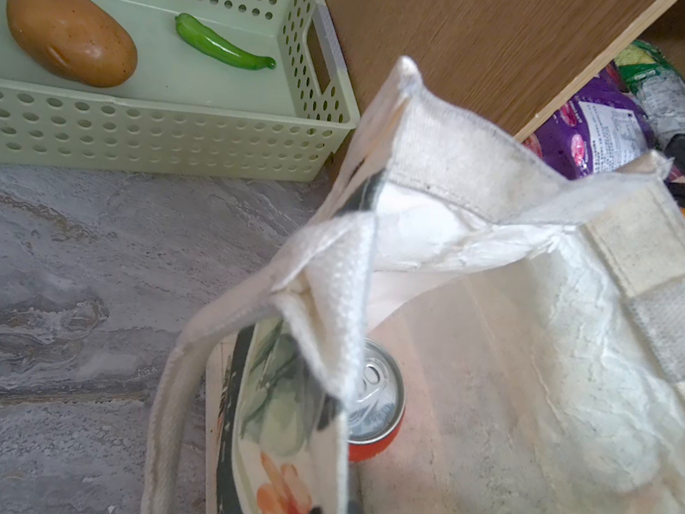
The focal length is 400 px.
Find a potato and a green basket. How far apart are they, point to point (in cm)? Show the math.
Potato: at (65, 32), depth ≈ 30.3 cm
Green basket: at (198, 118), depth ≈ 29.4 cm
Offset across the image ≈ 12.2 cm
Depth offset = 30.3 - 29.4 = 0.9 cm
Straight-line distance = √(offset across the image² + depth offset²) = √(12.2² + 0.9²) = 12.2 cm
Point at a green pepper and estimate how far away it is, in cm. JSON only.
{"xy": [194, 32], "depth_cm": 39.0}
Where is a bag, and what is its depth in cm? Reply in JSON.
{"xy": [630, 483], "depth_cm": 17.3}
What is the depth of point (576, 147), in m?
0.293
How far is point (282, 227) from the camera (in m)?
0.377
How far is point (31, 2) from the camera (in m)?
0.296
